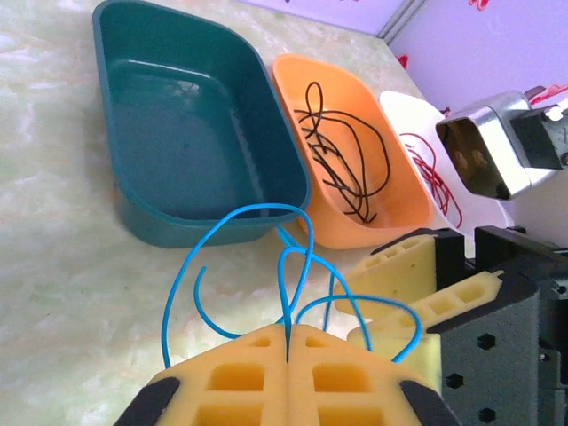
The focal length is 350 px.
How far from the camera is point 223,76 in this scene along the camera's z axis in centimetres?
40.6

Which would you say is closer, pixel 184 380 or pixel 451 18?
pixel 184 380

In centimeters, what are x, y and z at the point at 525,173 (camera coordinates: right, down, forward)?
(9.8, -1.6, 13.9)

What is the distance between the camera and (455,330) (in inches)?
4.53

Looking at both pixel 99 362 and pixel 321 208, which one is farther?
pixel 321 208

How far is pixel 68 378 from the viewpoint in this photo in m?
0.212

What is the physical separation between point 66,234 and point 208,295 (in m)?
0.114

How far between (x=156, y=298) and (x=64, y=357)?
6.7 cm

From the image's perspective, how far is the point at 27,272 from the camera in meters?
0.230

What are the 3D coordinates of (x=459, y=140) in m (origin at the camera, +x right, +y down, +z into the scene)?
(0.079, -0.033, 0.157)

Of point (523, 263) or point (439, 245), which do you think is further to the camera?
point (439, 245)

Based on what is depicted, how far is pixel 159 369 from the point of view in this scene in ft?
0.784

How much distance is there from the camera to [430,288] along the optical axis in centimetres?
19.2

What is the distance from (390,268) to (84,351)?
0.199 m

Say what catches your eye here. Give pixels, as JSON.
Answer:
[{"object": "blue cable", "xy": [257, 208]}]

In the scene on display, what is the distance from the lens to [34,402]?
0.654 feet

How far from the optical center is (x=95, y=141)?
0.996 ft

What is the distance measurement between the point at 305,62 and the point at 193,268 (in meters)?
0.290
